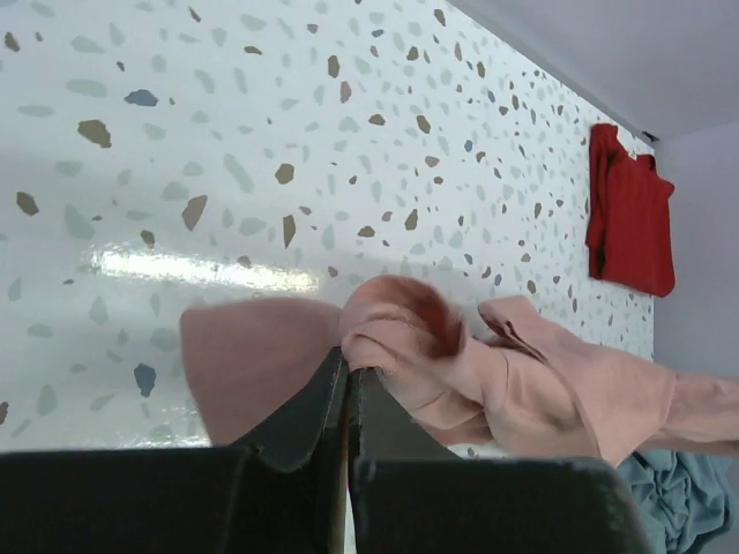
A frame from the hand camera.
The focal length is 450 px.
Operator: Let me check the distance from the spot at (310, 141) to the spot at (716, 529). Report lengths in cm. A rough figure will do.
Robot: The distance of the spot at (310, 141) from the spot at (716, 529) is about 76 cm.
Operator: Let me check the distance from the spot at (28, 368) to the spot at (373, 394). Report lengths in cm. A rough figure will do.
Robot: The distance of the spot at (28, 368) from the spot at (373, 394) is about 25 cm.
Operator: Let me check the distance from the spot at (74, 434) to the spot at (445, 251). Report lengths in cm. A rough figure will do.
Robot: The distance of the spot at (74, 434) from the spot at (445, 251) is about 35 cm.
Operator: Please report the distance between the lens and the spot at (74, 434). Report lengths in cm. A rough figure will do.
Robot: From the look of it, the spot at (74, 434) is 27 cm from the camera.
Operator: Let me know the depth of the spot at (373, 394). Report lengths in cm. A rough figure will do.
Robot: The spot at (373, 394) has a depth from the camera of 10 cm.
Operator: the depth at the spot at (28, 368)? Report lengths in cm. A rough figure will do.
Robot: The z-distance from the camera to the spot at (28, 368) is 25 cm.
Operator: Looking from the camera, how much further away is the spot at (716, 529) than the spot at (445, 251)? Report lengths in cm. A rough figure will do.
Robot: In this image, the spot at (716, 529) is behind the spot at (445, 251) by roughly 16 cm.
